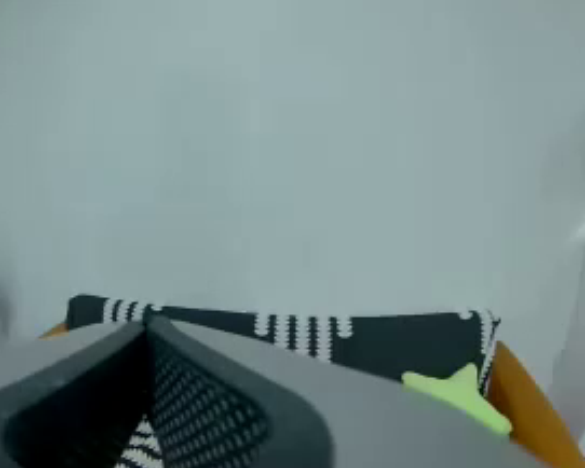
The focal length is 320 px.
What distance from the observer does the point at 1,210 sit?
1.17 m

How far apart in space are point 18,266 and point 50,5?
1.29 m

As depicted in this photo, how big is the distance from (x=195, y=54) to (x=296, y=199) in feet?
1.93

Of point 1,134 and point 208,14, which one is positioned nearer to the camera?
point 208,14

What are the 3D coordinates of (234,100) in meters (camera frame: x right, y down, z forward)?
(-0.168, -0.429, 1.002)

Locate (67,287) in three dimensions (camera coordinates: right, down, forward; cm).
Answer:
(-95.8, 28.8, 124.1)

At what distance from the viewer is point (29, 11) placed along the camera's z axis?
0.90 m

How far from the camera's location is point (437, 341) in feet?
3.60

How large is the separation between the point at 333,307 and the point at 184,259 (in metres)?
0.53

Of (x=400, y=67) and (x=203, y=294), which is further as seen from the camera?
(x=203, y=294)

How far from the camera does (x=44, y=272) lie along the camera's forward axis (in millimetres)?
1234

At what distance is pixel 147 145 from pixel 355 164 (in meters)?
0.70

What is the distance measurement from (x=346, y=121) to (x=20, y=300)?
1.70 m

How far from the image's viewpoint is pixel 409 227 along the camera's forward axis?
3.558 ft

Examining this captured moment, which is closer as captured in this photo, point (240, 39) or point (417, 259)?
point (240, 39)

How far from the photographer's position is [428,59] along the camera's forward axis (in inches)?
37.41

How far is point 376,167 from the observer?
1.04 meters

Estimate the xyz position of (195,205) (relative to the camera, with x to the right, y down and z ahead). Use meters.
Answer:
(-0.326, -0.091, 1.102)

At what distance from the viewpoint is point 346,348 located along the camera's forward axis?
111.7cm

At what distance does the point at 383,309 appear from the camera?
115.8 cm

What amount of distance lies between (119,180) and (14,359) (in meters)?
1.19
